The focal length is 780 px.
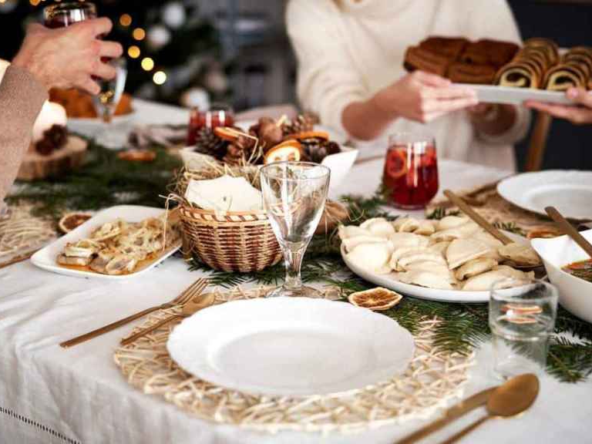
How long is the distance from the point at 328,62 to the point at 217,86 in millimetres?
1995

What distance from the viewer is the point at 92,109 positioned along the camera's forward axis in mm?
2093

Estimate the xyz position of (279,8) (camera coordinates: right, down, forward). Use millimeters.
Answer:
(-125, -1605, 5872)

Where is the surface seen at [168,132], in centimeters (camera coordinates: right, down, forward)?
(-33, -23, 199)

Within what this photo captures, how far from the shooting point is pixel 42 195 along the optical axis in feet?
4.97

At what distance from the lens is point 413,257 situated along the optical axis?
3.38ft

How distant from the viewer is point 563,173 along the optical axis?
4.99 feet

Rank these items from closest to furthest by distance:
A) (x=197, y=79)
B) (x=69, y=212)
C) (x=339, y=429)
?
(x=339, y=429) < (x=69, y=212) < (x=197, y=79)

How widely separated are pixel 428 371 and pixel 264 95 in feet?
16.8

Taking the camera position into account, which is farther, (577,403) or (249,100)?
(249,100)

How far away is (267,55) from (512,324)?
520cm

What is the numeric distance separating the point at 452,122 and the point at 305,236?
1612mm

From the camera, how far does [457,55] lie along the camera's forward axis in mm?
2054

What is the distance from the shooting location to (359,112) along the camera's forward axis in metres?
2.17

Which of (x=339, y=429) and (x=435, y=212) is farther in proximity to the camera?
(x=435, y=212)

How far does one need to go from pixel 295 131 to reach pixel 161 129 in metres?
0.72

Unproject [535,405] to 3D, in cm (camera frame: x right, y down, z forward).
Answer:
(23, 18, 75)

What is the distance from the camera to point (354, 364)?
80 cm

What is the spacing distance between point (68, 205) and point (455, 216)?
0.72 metres

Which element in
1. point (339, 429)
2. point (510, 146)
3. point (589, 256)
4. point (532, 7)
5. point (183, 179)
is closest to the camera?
point (339, 429)

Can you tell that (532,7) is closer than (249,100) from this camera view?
Yes

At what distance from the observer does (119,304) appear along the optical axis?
3.31 feet

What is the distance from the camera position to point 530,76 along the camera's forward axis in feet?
6.11
